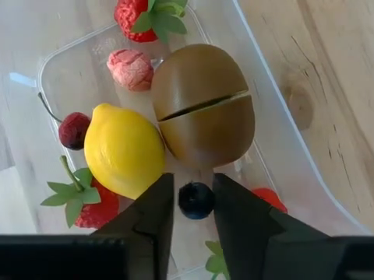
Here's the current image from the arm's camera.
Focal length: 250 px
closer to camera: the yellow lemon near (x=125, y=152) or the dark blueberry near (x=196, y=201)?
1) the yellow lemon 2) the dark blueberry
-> 2
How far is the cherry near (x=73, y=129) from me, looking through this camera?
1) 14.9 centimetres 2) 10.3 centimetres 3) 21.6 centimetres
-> 1
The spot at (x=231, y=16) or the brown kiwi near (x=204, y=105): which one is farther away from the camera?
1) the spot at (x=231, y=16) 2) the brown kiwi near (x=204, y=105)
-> 1
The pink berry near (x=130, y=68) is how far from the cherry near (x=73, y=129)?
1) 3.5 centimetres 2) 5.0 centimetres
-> 2
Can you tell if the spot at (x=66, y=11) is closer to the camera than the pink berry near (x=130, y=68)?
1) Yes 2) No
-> 2
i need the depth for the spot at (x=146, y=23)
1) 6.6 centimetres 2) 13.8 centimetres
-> 2
